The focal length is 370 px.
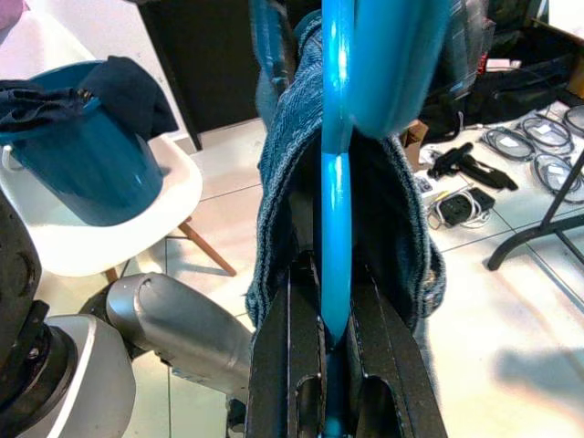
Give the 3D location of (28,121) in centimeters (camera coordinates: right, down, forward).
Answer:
(-51.9, -18.1, 73.0)

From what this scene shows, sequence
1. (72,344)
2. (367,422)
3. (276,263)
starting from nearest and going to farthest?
(367,422), (276,263), (72,344)

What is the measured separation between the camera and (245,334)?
475mm

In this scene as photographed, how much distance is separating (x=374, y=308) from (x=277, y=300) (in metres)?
0.020

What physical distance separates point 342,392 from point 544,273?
48.22 inches

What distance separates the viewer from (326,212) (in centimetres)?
7.3

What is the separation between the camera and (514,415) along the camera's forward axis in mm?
833

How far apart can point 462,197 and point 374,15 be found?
1.305m

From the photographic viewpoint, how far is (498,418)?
83.2cm

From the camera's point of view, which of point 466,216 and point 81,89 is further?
point 466,216

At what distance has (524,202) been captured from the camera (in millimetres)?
1253

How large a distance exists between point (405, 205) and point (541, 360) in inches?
42.08

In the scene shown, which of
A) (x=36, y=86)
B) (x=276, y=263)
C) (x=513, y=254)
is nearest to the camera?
(x=276, y=263)

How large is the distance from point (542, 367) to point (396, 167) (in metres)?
1.070

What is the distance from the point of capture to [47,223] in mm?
919

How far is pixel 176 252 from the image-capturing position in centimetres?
130.4

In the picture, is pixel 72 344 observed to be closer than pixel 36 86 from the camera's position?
Yes

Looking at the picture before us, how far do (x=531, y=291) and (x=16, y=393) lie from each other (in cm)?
115.8

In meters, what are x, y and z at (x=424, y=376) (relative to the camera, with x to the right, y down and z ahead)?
(0.023, 0.029, 0.065)

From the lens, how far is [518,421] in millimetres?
826

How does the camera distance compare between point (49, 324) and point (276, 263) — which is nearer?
point (276, 263)

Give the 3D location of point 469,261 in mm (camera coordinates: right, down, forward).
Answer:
(538, 145, 1117)

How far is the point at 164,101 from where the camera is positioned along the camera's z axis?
86.6 cm
